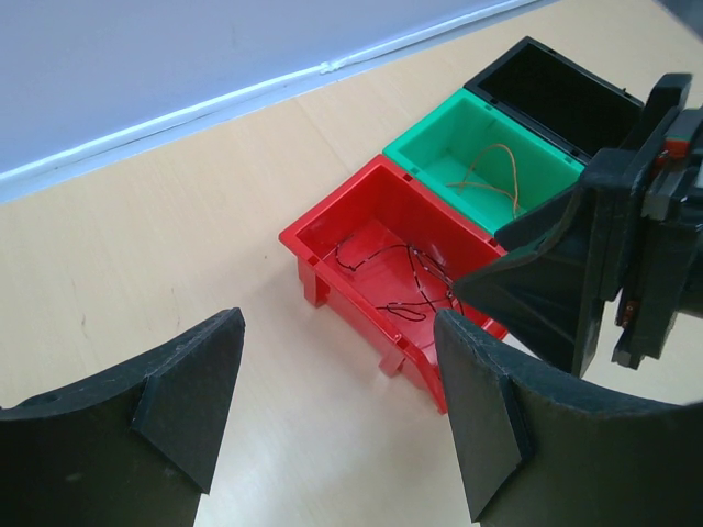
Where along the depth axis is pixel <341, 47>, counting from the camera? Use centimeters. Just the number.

52.7

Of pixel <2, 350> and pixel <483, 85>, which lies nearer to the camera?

pixel <2, 350>

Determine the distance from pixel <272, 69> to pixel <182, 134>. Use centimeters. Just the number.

13.0

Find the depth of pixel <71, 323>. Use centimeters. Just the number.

36.0

